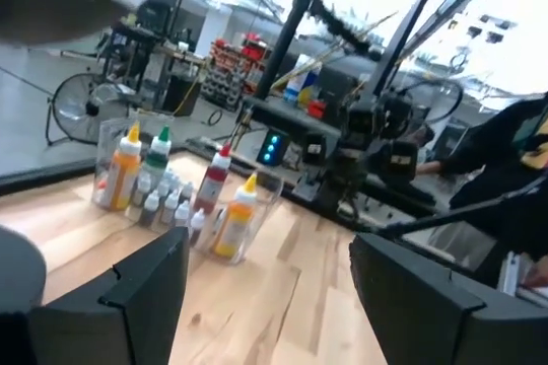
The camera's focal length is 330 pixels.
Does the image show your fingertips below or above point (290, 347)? Above.
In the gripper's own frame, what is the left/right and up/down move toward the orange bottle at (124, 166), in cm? 16.2 centimeters left, 6.4 centimeters down.
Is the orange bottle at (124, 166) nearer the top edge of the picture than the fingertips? Yes.
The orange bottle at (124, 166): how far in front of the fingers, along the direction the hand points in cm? 30.2 centimeters.
